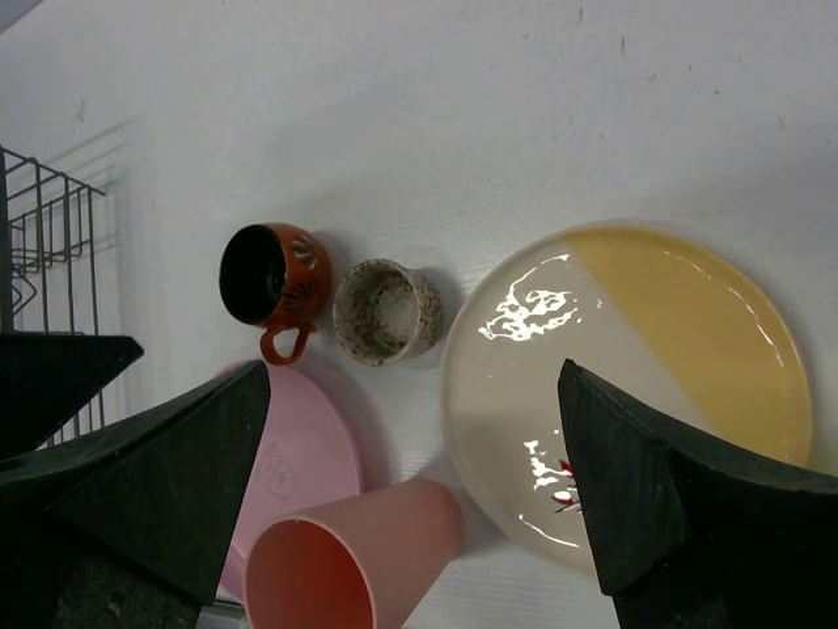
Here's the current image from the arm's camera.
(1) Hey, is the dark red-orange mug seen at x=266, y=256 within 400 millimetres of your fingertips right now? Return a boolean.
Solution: true
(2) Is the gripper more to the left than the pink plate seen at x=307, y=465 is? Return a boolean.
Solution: false
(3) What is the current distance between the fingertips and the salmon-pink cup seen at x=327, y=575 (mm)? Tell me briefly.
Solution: 217 millimetres.
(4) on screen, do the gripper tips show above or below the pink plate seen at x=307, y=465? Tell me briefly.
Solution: The gripper tips appear above the pink plate seen at x=307, y=465 in the photo.
